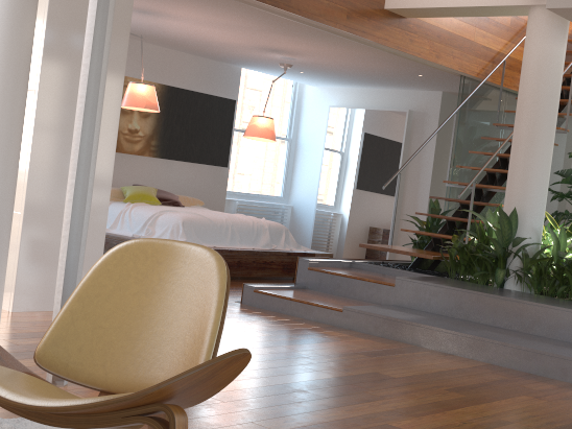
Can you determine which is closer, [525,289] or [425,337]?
[425,337]

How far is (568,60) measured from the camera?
1062 cm

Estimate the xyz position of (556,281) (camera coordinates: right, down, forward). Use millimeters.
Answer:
(2021, 501, 6761)

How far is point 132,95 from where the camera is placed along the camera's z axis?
333 inches

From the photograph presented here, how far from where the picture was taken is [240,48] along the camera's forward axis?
33.0ft

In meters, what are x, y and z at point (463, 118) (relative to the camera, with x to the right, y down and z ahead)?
(1.81, -0.98, 9.31)

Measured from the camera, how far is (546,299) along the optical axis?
6.54m

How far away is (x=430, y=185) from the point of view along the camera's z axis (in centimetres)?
1140

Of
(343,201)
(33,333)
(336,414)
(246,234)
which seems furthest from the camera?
(343,201)

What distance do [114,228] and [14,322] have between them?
12.8 ft

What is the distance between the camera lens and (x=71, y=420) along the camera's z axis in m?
2.43

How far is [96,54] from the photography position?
4.06m

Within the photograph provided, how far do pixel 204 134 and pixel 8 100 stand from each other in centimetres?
712

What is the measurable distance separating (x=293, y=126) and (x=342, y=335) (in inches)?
276

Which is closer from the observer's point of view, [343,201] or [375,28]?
[375,28]

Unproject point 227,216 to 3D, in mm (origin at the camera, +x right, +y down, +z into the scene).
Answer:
(-581, 21, 9349)

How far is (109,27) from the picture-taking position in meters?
3.98

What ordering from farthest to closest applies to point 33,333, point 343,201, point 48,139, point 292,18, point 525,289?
point 343,201, point 292,18, point 525,289, point 48,139, point 33,333

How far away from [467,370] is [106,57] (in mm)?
2800

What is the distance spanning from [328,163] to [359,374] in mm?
7612

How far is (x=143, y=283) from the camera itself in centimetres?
297

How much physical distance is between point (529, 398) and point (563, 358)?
72 cm

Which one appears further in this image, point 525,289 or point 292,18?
point 292,18
